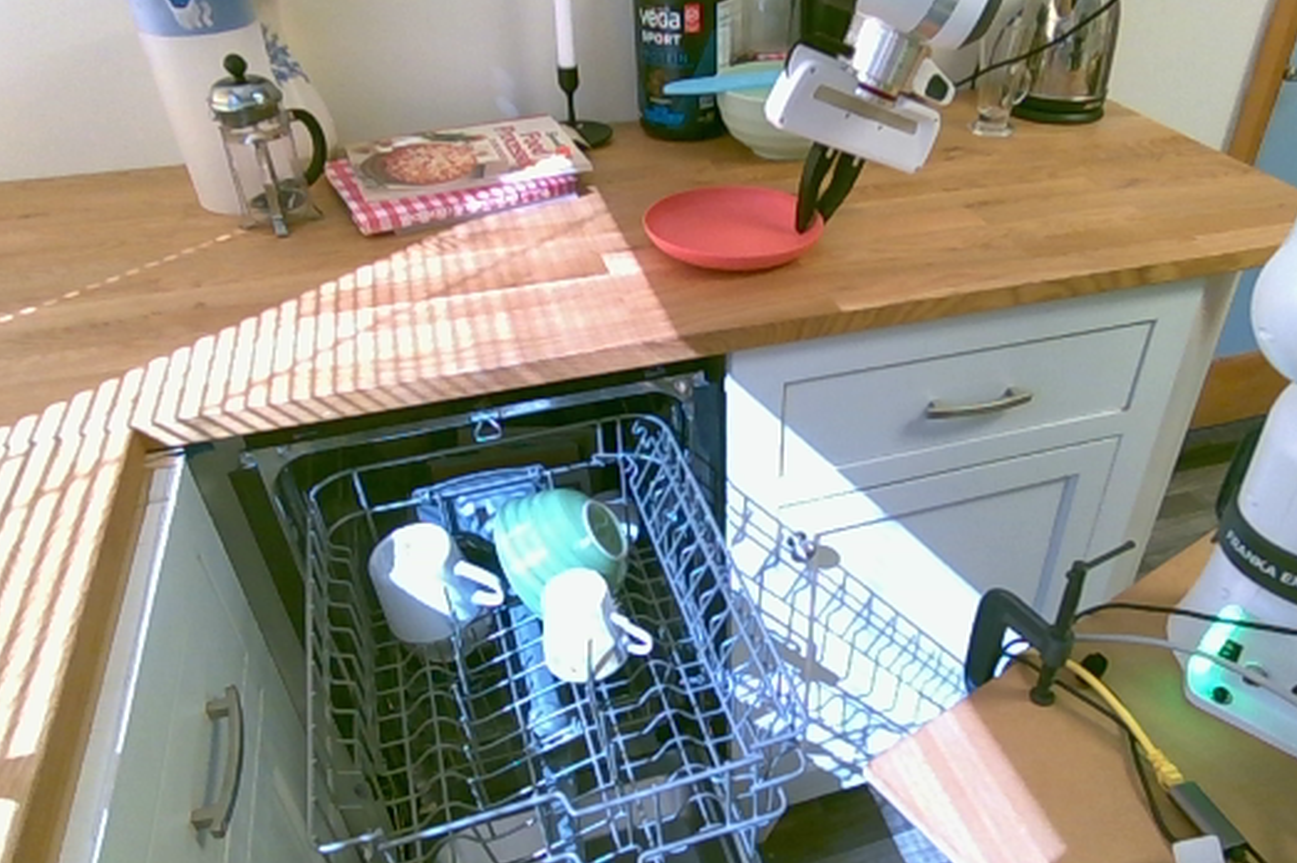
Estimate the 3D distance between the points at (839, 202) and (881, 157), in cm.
6.4
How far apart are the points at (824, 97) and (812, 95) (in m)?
0.02
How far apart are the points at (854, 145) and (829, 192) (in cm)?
6.2
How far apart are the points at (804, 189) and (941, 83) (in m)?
0.17
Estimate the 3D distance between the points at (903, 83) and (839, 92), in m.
0.07
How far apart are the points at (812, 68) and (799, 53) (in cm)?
1.9
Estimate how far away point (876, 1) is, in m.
0.85
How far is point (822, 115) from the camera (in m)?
0.98
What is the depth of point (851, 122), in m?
1.00
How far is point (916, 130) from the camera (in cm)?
103.8
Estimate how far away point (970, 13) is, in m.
0.85
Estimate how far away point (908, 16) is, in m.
0.86
